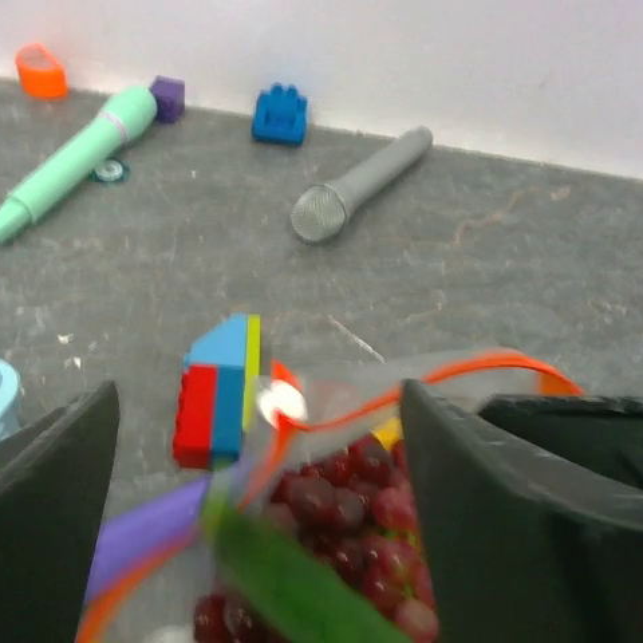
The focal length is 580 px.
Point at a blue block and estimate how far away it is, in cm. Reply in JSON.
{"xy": [281, 106], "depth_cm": 62.6}
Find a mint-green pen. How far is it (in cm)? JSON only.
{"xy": [127, 113], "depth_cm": 57.3}
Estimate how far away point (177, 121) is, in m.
0.640
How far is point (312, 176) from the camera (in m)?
0.604
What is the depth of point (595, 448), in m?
0.119
